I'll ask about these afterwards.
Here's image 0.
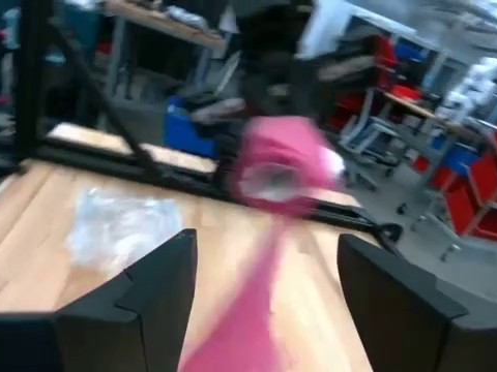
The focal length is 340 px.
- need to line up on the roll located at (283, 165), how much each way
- right 13 mm; up 6 mm
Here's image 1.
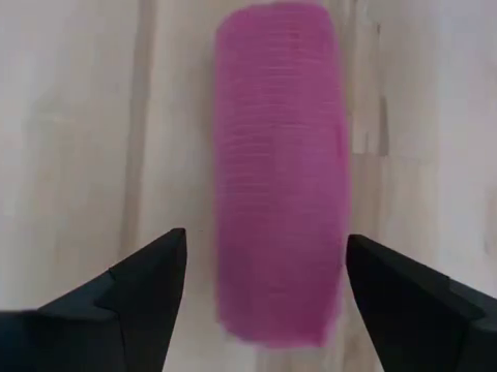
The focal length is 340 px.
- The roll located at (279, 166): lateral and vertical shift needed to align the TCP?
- right 3 mm; up 25 mm
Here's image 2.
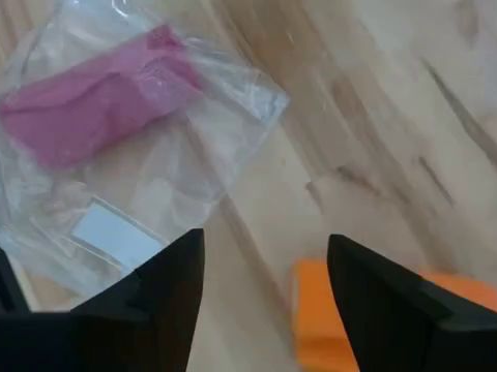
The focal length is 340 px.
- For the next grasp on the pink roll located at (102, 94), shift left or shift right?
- left
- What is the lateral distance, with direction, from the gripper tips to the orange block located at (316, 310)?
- right 29 mm
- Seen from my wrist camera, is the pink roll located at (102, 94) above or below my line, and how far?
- up 36 mm
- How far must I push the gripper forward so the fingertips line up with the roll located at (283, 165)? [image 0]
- 70 mm
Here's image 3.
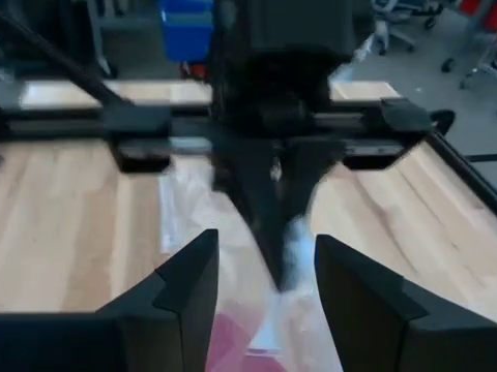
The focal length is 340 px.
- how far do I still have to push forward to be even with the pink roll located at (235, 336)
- 165 mm
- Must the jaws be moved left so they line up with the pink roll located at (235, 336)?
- yep
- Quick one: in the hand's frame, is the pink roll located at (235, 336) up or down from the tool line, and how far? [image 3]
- down 201 mm
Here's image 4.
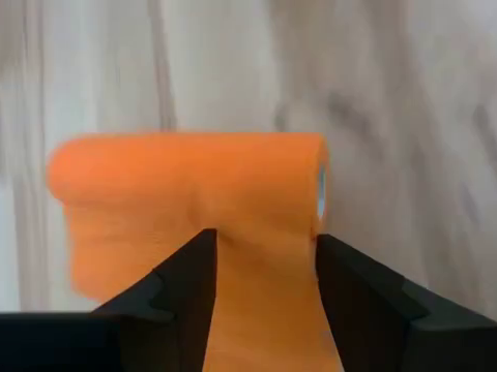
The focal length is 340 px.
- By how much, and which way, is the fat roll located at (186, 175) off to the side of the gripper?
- left 28 mm
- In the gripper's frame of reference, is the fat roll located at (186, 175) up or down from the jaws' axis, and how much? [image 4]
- up 20 mm
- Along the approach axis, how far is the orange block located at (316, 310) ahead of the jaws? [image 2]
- 39 mm
